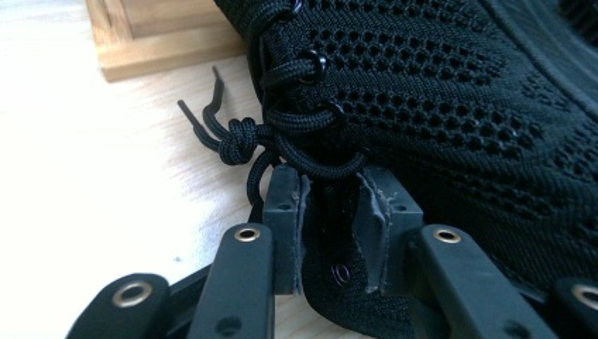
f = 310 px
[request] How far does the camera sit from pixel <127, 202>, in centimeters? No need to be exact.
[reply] 14 cm
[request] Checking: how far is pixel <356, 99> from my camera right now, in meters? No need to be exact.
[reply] 0.09 m
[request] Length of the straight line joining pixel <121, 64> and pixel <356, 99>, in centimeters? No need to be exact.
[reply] 15 cm
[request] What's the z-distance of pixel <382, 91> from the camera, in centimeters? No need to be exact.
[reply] 9 cm
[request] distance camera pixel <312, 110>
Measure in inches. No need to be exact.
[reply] 4 in
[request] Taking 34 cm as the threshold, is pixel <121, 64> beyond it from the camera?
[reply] No
